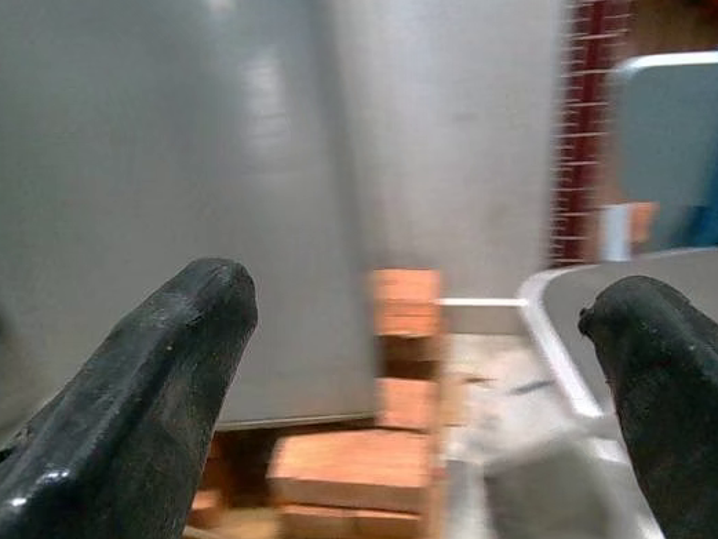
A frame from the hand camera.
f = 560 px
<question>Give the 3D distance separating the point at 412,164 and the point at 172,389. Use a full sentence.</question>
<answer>The actual distance between the point at 412,164 and the point at 172,389 is close to 94.1 centimeters.</answer>
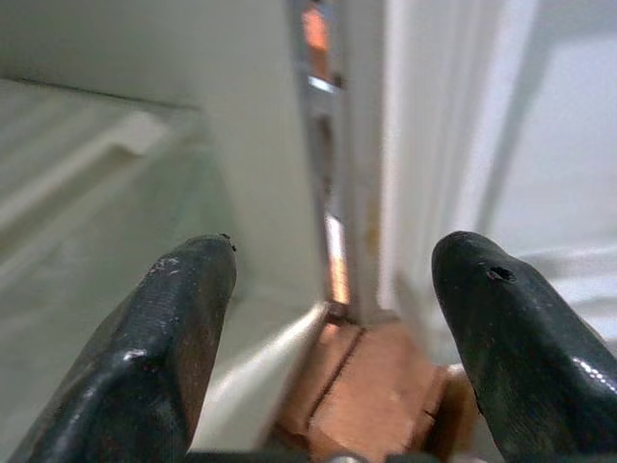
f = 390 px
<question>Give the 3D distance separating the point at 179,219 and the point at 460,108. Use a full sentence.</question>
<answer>The actual distance between the point at 179,219 and the point at 460,108 is close to 20.3 centimeters.</answer>
